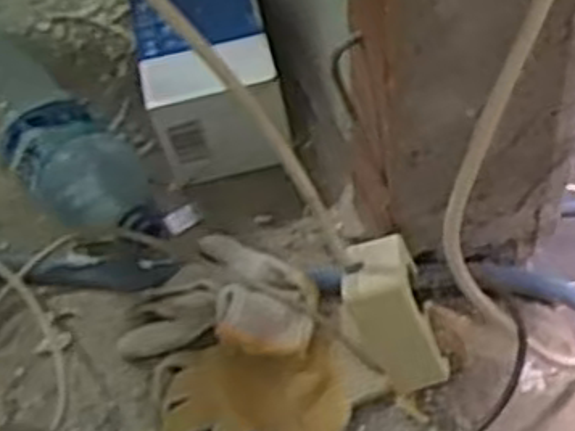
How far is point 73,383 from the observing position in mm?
753

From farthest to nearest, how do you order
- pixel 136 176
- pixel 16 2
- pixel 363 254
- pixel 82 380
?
pixel 16 2 → pixel 136 176 → pixel 82 380 → pixel 363 254

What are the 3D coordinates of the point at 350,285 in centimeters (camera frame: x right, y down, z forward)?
(4.2, 4.7, 67.2)

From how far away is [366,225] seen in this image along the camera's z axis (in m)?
0.775

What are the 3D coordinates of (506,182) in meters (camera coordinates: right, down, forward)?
(0.158, -0.024, 0.717)

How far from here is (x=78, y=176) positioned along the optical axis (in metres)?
0.829

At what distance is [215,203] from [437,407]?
0.879 ft

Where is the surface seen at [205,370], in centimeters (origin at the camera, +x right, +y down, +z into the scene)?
(-5.9, 11.2, 72.3)

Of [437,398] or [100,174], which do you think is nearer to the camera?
[437,398]

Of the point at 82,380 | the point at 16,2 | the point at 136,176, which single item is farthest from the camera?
the point at 16,2

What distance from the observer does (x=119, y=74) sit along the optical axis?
38.09 inches

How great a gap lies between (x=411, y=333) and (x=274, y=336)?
4.35 inches

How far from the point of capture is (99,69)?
97.9 cm

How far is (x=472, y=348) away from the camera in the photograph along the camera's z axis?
740mm

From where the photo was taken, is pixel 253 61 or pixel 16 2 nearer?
pixel 253 61

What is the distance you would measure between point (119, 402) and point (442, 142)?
0.997 feet

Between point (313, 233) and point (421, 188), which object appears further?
point (313, 233)

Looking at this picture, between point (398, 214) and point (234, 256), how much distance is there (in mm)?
148

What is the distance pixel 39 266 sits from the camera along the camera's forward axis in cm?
80.3

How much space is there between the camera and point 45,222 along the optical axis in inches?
33.44

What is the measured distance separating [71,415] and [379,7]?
37.2 centimetres

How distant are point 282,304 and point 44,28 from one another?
0.436 meters

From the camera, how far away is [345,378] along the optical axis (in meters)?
0.732
